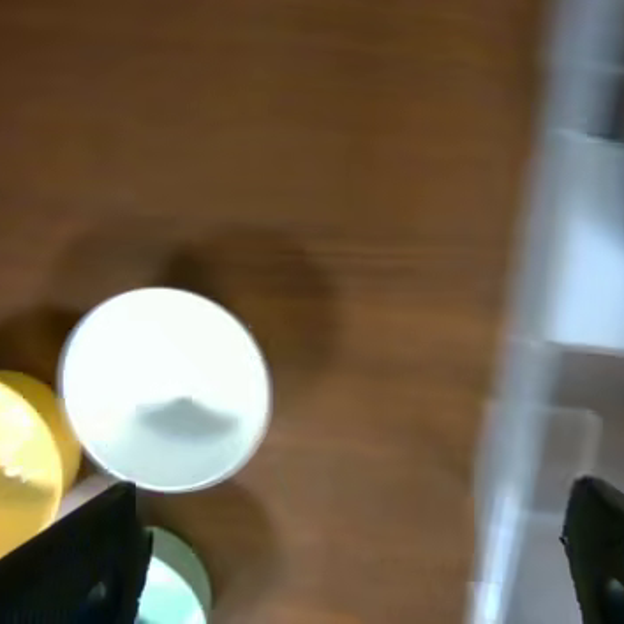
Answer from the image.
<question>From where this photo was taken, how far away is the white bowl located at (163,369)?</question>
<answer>About 36.6 centimeters</answer>
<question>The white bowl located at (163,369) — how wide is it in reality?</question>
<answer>About 12.0 centimeters</answer>
